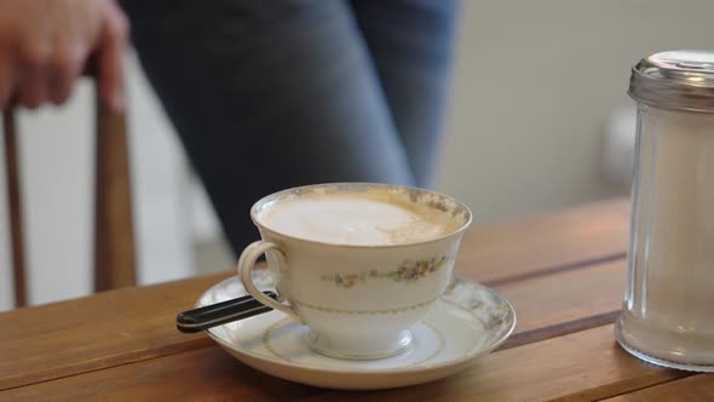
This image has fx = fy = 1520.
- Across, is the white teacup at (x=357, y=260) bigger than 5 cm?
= yes
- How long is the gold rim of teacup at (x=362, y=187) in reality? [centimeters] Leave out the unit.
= 10.0
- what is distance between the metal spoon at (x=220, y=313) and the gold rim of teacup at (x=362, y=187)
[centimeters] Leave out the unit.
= 9.1
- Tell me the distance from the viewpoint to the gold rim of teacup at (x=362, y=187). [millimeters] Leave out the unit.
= 721
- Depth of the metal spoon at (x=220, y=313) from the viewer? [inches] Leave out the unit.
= 27.4
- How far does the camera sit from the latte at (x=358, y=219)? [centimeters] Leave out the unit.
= 68.3
